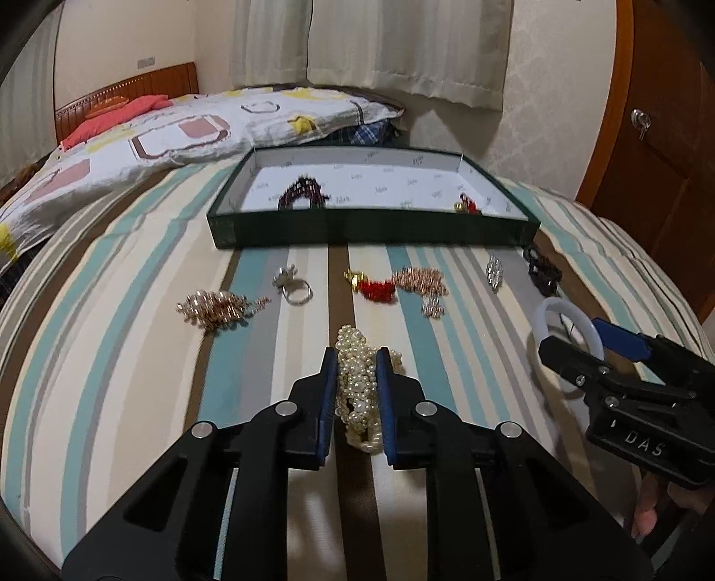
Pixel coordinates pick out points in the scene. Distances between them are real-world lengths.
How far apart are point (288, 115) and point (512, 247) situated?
0.710 meters

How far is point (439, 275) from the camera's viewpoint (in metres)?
0.215

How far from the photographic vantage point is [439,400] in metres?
0.139

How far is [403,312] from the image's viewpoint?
18.5 cm

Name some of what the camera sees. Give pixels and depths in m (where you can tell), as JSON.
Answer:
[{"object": "striped bed", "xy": [134, 358], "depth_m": 0.132}, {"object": "red charm", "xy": [467, 206]}, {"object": "dark bracelet", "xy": [306, 192]}, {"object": "green tray", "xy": [371, 233], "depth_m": 0.233}, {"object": "pearl necklace", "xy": [360, 393]}]

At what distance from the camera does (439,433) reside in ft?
0.205

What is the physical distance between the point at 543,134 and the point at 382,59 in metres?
0.599

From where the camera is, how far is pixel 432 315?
184mm

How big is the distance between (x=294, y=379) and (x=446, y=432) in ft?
0.326

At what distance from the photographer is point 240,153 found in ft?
1.835

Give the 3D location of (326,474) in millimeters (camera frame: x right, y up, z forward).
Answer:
(-14, -86, 106)

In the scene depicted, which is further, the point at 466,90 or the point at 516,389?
the point at 466,90

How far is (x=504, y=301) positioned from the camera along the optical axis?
0.201m

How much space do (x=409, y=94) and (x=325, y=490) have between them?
113.1 centimetres

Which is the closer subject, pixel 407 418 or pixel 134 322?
pixel 407 418

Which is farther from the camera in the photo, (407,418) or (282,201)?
(282,201)

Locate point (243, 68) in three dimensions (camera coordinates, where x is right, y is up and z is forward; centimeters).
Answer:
(-65.1, 125.6, 109.5)

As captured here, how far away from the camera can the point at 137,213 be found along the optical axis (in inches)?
10.34
